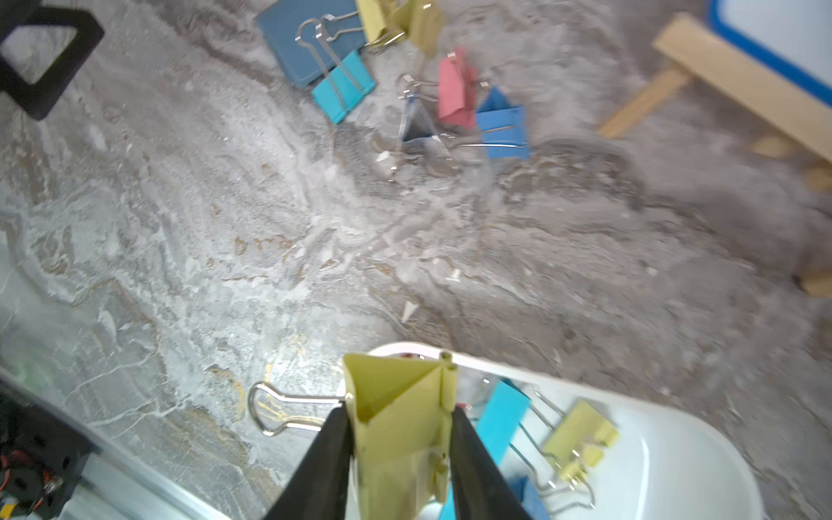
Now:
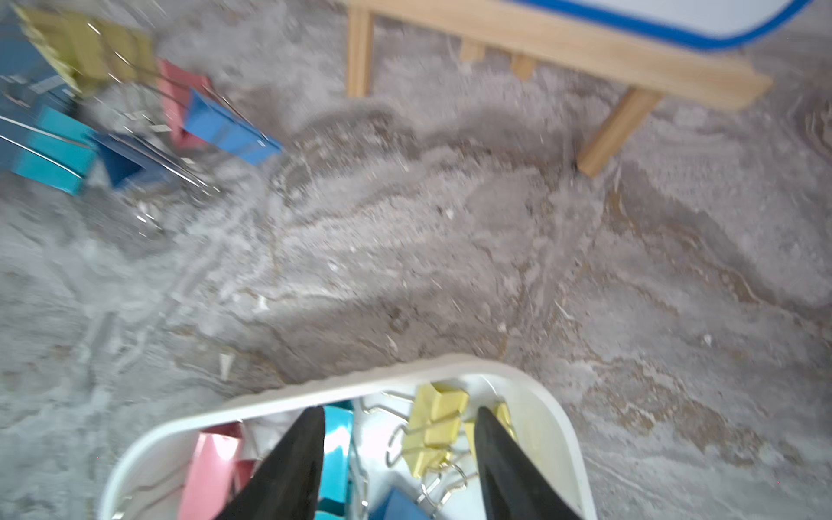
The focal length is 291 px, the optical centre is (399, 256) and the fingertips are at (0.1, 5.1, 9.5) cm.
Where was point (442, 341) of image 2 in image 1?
[604, 377]
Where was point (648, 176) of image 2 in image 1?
out of view
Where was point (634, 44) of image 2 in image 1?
out of view
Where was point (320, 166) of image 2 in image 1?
[546, 181]
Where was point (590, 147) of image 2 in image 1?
[824, 270]
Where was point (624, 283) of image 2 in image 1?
[804, 407]
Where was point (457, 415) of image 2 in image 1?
[605, 446]
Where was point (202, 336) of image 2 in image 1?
[397, 279]
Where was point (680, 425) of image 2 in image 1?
out of view
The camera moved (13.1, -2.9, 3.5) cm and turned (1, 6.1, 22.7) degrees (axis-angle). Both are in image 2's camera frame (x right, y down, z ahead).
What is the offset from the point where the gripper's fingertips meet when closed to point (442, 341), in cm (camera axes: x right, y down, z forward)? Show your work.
In image 1: (604, 377)
Lens distortion: small
Corrected for the turn = (604, 377) rotated by (-1, -6.1, -22.7) degrees = (591, 297)
Disparity in x = 591 - 442 = 149 px
Pixels from centre = 591 - 399 = 192 px
Depth = (focal length * move right - pixels from centre * move ahead) / disparity = (291 * 13.1 - 192 * 3.5) / 149 = (3812.1 - 672) / 149 = 3140.1 / 149 = 21.1 cm
Right of the camera ≈ 3.1 cm
Down from the camera ≈ 5.8 cm
From the fingertips = (right, down, depth) - fingertips = (3.1, 5.8, 21.1) - (0.1, 5.1, 9.5) = (3.0, 0.7, 11.6) cm
If I closed now, would that point be between the fingertips? no
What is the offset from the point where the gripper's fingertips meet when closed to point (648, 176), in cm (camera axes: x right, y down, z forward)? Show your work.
In image 1: out of view, so can't triangulate
Depth by eye ≈ 21.9 cm
Right of the camera ≈ 18.9 cm
Down from the camera ≈ -5.6 cm
From the fingertips = (right, down, depth) - fingertips = (18.9, -5.6, 21.9) - (0.1, 5.1, 9.5) = (18.8, -10.7, 12.4) cm
If I closed now, would that point be between the fingertips? no
